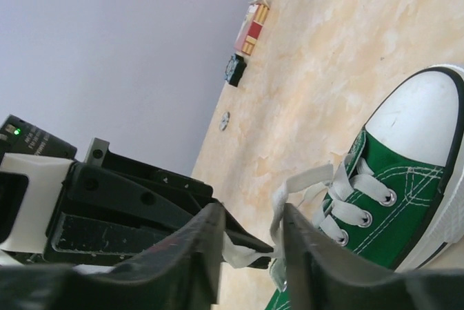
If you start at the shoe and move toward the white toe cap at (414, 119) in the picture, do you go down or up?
up
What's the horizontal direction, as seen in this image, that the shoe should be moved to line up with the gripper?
left
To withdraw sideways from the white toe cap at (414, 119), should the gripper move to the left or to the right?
left
